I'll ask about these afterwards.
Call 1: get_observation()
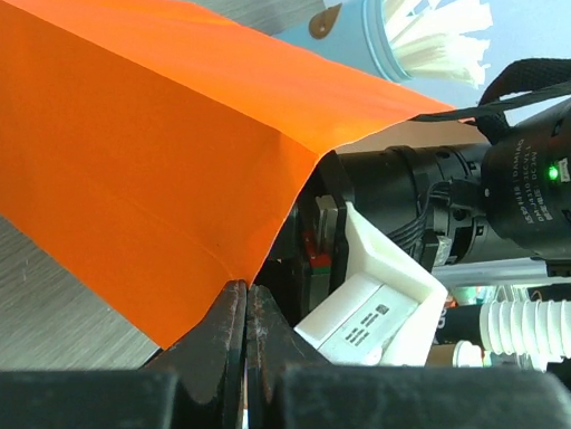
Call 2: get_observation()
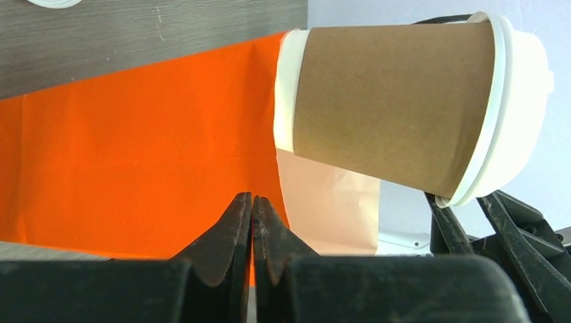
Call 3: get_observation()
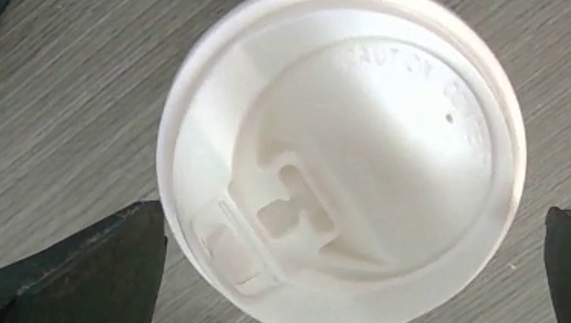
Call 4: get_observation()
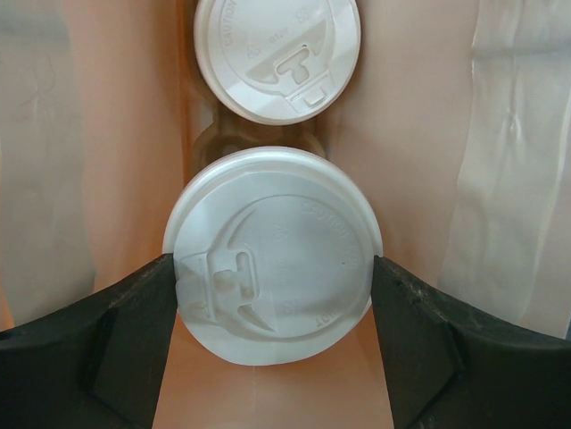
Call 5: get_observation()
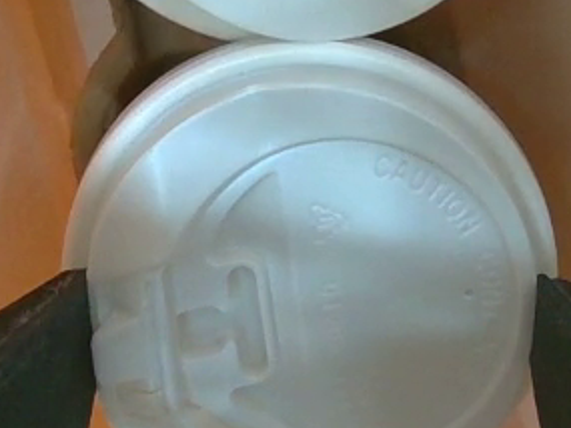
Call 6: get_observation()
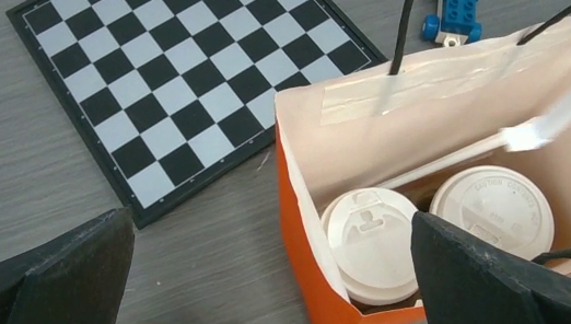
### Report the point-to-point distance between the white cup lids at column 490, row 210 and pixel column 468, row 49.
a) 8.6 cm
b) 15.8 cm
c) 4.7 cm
b)

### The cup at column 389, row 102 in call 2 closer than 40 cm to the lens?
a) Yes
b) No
a)

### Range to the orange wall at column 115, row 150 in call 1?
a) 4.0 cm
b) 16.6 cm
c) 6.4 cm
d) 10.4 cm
b)

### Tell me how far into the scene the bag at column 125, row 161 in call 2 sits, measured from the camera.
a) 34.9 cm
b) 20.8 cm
b)

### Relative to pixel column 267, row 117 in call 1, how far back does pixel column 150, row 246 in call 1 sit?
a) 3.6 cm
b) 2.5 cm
a)

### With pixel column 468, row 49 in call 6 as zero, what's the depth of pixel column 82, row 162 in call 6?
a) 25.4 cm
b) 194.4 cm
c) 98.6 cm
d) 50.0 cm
a)

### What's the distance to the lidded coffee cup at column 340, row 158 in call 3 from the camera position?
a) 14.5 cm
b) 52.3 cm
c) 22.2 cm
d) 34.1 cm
a)

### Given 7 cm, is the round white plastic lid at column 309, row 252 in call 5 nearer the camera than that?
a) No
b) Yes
a)

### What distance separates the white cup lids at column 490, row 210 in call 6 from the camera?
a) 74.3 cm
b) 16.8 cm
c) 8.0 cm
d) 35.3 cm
d)

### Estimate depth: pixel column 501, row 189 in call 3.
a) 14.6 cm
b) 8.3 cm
a)

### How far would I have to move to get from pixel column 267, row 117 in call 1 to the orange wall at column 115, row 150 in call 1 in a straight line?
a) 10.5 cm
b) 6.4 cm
b)

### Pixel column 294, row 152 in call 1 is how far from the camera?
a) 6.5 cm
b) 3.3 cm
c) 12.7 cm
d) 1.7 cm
c)

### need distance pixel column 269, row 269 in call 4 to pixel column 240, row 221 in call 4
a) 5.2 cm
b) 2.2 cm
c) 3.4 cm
b)

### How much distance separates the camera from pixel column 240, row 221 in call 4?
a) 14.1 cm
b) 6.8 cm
a)

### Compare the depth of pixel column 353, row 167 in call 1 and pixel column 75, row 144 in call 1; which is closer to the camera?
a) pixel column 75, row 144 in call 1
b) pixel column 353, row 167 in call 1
a)

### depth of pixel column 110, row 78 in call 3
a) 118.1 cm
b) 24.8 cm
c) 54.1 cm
b)

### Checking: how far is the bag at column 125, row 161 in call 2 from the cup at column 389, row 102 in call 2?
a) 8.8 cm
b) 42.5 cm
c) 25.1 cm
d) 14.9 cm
d)

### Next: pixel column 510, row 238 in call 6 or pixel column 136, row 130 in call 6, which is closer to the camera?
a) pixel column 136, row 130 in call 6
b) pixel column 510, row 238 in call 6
b)

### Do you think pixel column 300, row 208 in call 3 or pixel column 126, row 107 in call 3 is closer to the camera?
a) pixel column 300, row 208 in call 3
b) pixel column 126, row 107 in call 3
a)

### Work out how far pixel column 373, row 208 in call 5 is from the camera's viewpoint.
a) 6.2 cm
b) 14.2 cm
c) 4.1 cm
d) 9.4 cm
b)

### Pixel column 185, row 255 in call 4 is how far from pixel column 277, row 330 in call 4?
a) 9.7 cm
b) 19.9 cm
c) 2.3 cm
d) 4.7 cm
d)

